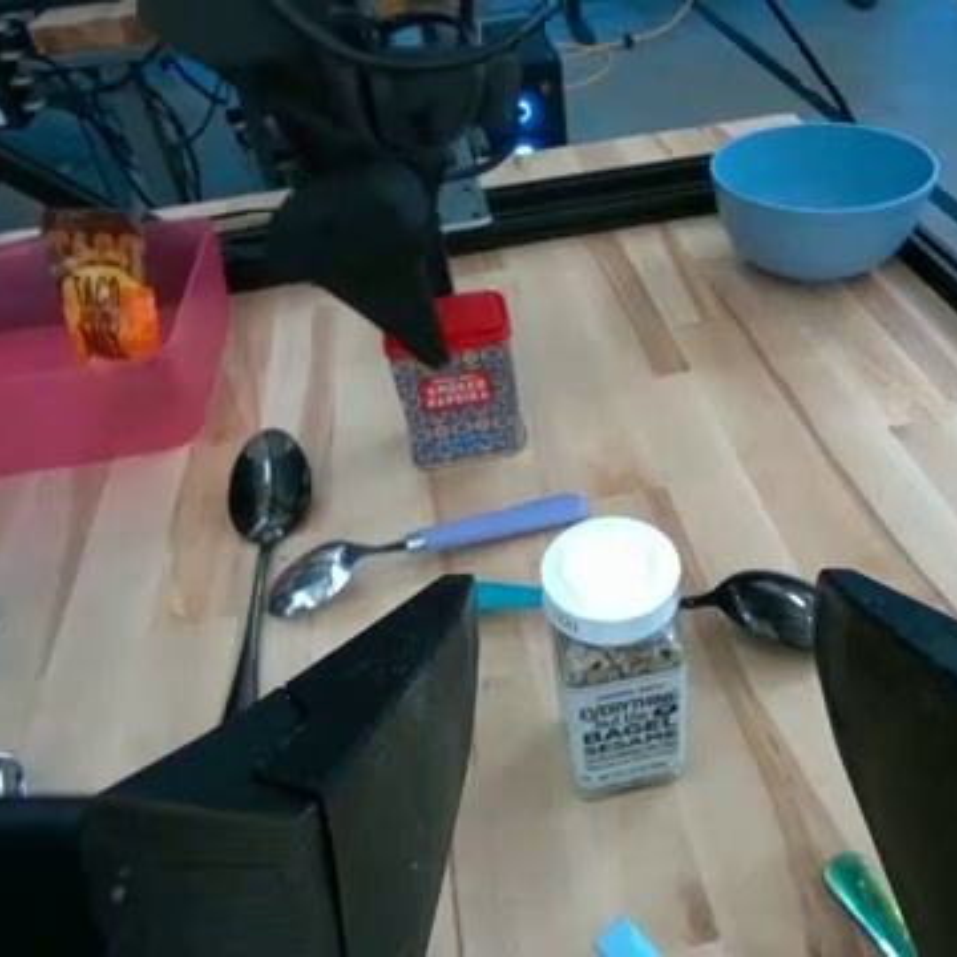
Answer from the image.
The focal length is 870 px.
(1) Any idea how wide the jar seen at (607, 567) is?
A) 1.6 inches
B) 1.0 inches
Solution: A)
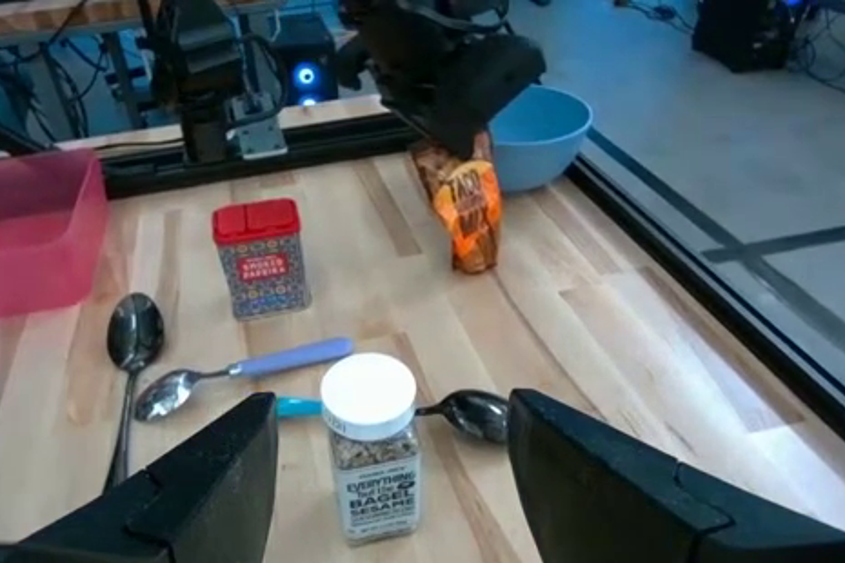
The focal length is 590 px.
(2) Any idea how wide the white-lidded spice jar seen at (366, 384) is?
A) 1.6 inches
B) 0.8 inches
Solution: A)
